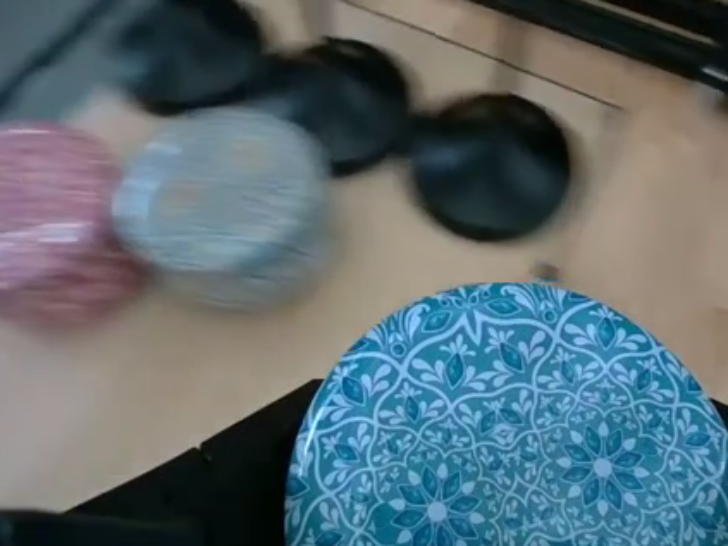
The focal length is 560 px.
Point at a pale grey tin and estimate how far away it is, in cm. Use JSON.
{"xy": [221, 204], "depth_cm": 16.6}
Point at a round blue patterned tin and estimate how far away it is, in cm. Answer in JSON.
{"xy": [517, 450], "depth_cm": 7.4}
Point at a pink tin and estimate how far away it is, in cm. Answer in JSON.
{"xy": [2, 217], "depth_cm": 16.1}
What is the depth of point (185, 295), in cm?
19.5
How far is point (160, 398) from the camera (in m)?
0.181
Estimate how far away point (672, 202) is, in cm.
39.8
